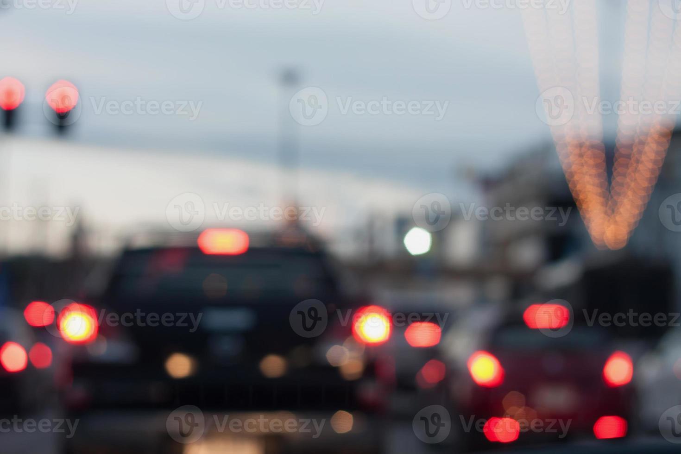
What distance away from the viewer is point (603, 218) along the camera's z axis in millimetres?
44438

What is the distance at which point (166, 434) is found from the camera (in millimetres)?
5914

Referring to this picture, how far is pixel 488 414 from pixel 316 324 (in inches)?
164

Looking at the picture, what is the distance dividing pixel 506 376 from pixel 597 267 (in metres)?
19.8

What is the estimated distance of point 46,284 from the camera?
143 feet

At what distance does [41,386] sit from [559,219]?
56237 millimetres

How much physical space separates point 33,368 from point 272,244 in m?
7.79

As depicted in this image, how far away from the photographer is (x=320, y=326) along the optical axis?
20.7 ft

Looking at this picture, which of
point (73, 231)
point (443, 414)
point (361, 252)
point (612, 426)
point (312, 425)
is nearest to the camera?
point (312, 425)

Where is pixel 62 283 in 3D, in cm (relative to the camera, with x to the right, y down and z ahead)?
(-1156, 234, 4550)

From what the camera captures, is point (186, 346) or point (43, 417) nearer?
point (186, 346)

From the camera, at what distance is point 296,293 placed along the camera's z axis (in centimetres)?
645

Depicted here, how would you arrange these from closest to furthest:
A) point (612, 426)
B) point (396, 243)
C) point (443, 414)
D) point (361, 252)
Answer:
point (612, 426)
point (443, 414)
point (396, 243)
point (361, 252)

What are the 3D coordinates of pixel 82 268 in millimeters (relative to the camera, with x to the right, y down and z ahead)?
(-6847, 1114, 29031)

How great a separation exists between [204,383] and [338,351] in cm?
78

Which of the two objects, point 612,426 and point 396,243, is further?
point 396,243

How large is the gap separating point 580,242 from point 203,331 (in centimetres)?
4068

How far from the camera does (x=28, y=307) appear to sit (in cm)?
2664

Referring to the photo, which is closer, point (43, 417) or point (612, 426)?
point (612, 426)

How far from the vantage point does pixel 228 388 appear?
20.0ft

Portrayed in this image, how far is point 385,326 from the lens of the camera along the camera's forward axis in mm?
6496

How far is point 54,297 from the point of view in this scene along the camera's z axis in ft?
148

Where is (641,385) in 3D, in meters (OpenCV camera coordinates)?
(3.28, 1.72, 11.91)
